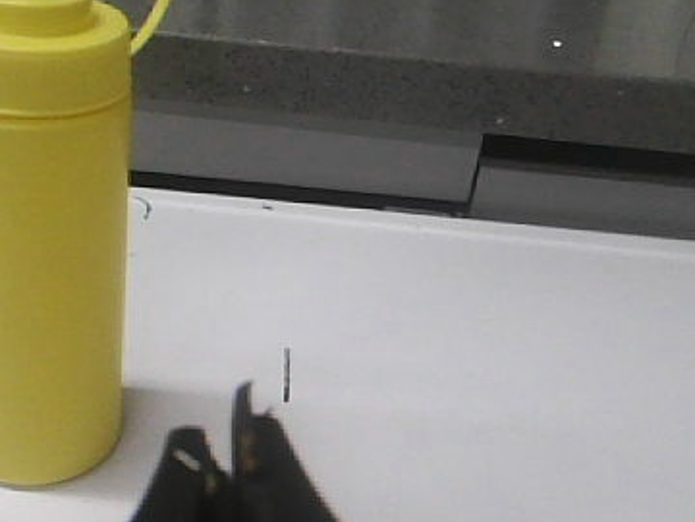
Query: From what the wrist cam shows, up or down to be dead-on the bottle?
A: up
B: down
Result: A
Query: is the bottle on the gripper's right side
A: Yes
B: No
Result: B
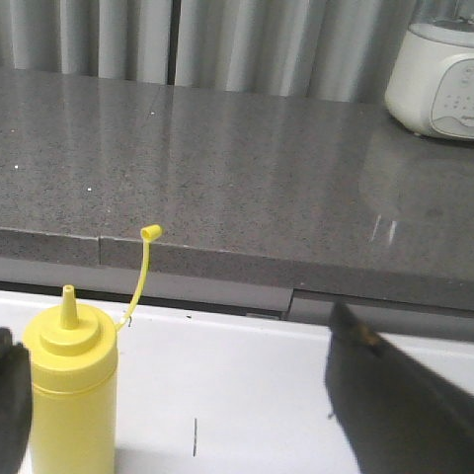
Query: is the bottle near (70,340) on the gripper's right side
A: Yes
B: No
Result: B
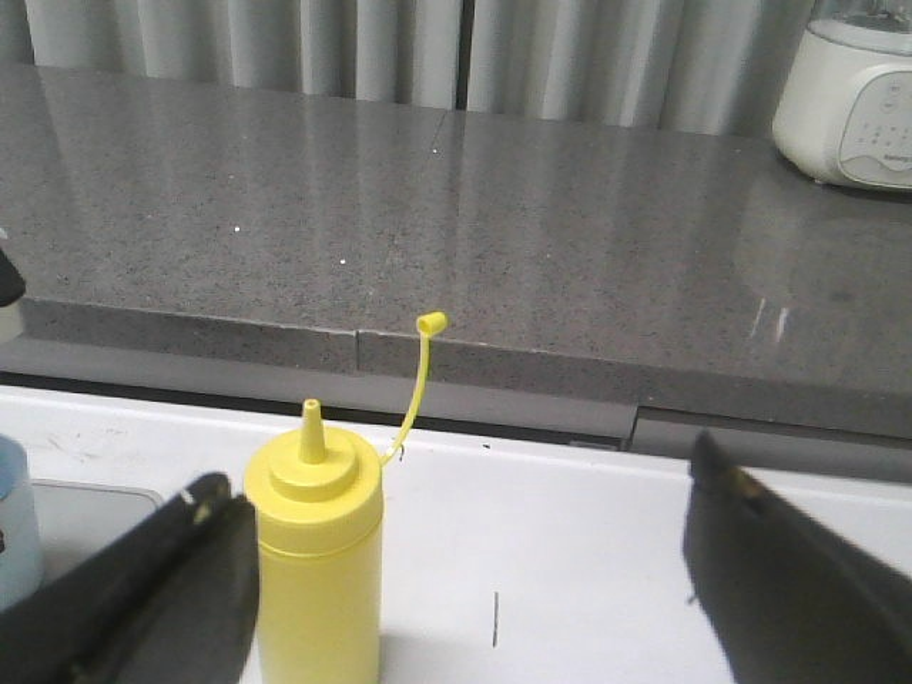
Query: is the bottle near (315,480) on the gripper's right side
A: No
B: Yes
Result: A
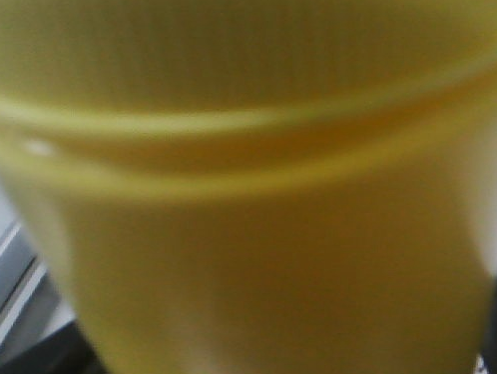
Query: is the cup on the gripper's right side
A: No
B: Yes
Result: A
